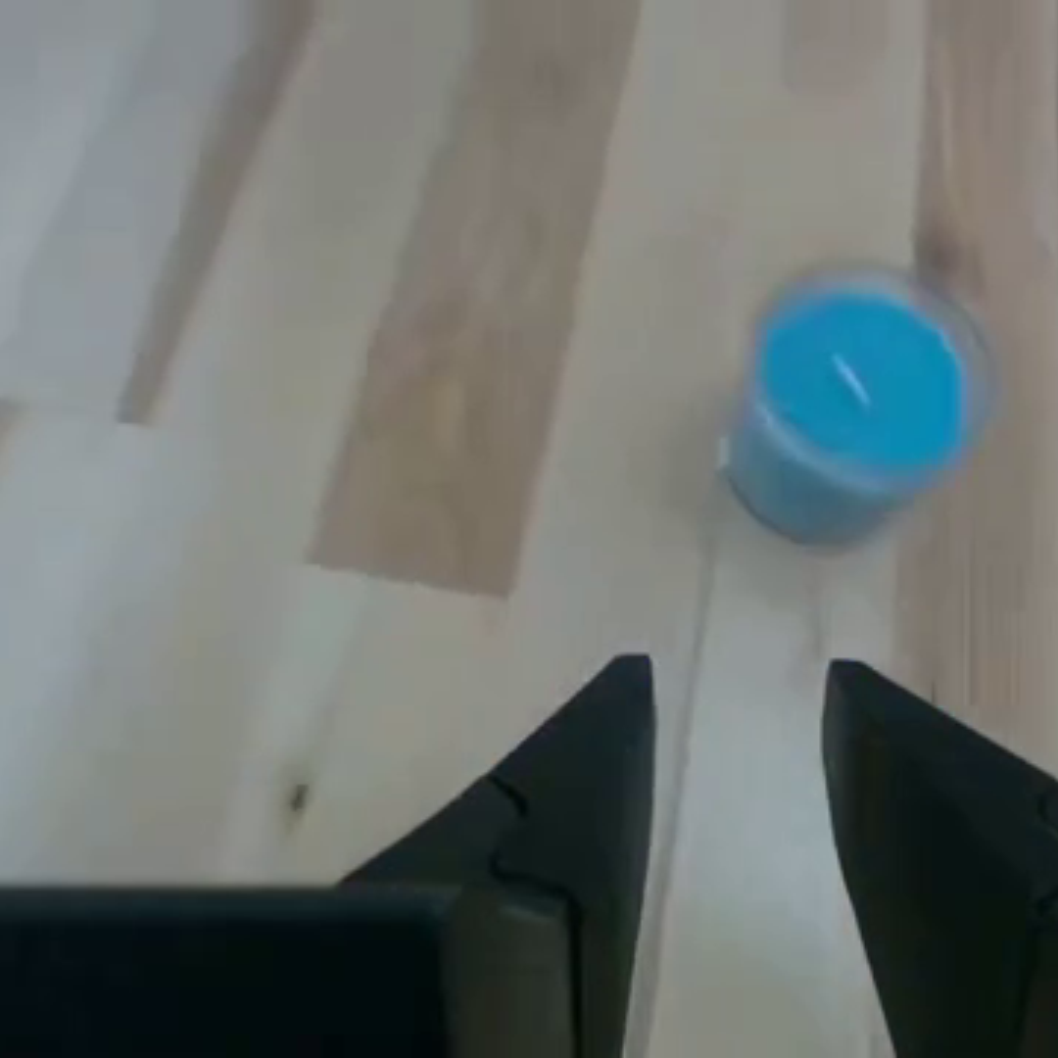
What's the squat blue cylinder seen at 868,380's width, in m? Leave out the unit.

0.049

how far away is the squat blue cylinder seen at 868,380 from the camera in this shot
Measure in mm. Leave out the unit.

200

